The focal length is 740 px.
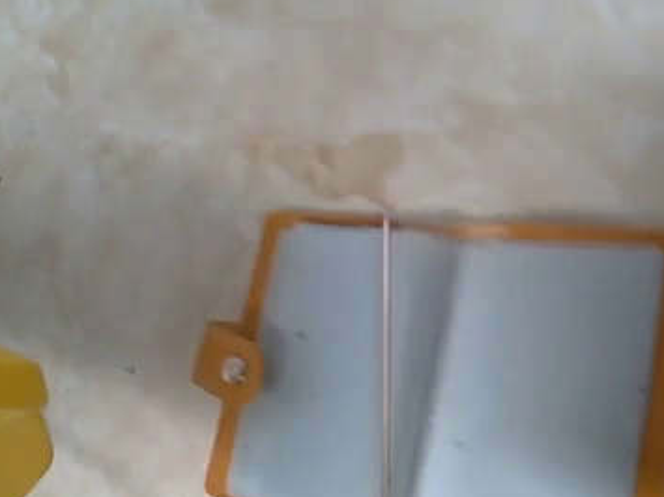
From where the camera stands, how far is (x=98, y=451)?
0.999 ft

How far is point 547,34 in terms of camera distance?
22.9 centimetres

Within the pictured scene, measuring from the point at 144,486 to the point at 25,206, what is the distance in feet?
0.563

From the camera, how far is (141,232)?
32.4 cm

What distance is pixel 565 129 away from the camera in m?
0.217

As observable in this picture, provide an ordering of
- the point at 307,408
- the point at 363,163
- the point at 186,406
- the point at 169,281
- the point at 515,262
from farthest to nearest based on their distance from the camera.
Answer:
the point at 169,281 > the point at 186,406 > the point at 363,163 > the point at 307,408 > the point at 515,262

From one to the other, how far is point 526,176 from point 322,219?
0.075 meters

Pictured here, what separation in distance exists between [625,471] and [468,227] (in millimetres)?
86

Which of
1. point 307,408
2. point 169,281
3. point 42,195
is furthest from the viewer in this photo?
point 42,195

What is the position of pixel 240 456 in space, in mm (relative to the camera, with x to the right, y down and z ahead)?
(-31, 70, 245)

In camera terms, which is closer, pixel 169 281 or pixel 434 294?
pixel 434 294

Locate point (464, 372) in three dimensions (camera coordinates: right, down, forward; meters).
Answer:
(0.038, 0.035, 0.204)

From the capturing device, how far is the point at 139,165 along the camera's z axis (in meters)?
0.336

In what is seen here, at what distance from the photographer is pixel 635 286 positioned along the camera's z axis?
0.181 meters

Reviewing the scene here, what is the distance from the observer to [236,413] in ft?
0.833

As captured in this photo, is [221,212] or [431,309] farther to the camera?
[221,212]

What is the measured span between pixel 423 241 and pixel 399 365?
0.129 ft

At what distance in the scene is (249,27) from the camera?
0.315 metres

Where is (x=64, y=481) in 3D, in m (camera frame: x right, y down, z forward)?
(-0.114, 0.099, 0.313)

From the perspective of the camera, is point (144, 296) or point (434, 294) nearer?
point (434, 294)

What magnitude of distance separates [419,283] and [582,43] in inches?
3.39

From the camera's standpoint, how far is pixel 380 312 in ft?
0.732

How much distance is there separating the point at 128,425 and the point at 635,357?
203mm
